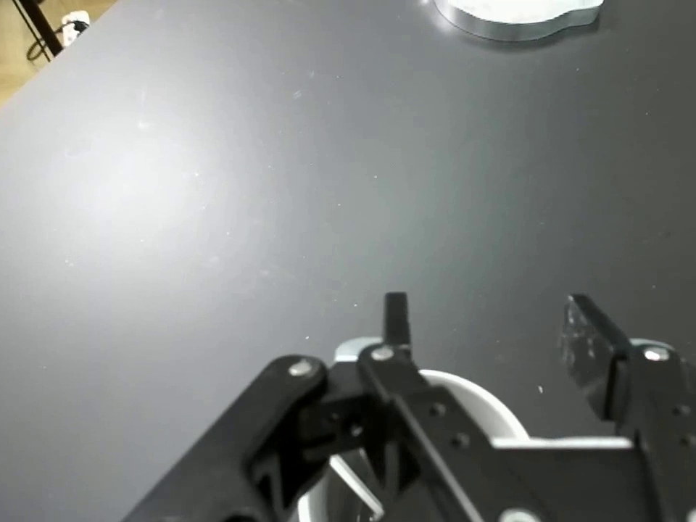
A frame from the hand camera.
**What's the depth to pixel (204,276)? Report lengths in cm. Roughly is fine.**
37 centimeters.

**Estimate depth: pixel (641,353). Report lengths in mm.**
121 millimeters.

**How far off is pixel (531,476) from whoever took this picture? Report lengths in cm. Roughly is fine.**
8 centimeters.

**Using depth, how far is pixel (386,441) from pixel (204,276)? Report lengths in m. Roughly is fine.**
0.29 meters.

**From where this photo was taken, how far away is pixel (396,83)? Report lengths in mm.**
470 millimeters.

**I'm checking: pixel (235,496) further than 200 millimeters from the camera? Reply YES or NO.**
NO.

